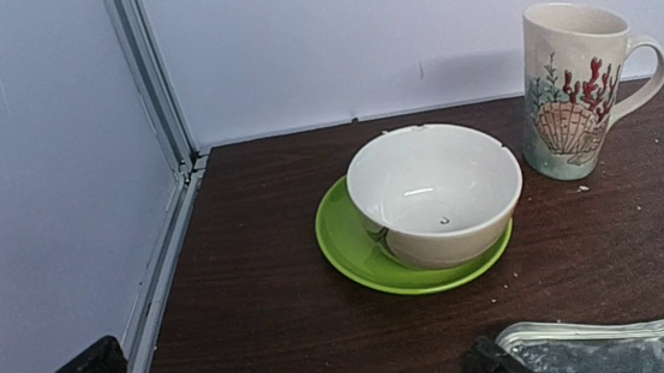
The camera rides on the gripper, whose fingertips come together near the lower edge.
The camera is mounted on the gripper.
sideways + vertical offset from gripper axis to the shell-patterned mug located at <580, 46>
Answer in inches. It's 8.1 in to the right and 2.5 in up.
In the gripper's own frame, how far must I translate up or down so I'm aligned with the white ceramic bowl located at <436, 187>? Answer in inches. In the gripper's frame, the vertical correction needed to align with the white ceramic bowl located at <436, 187> is 2.3 in down.
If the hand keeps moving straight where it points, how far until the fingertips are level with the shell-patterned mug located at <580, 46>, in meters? That'd be 0.183 m.
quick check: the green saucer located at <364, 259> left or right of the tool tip The answer is right.
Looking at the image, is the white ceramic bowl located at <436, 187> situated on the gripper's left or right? The white ceramic bowl located at <436, 187>? right.
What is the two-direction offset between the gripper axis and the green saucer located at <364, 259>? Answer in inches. The alignment correction needed for the green saucer located at <364, 259> in the gripper's own frame is 2.0 in to the right and 3.7 in down.
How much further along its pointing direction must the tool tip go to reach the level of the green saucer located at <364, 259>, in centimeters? Something like 16.0 cm.
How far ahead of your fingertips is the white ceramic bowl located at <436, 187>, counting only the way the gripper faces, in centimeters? Roughly 20.2 cm ahead of the tips.
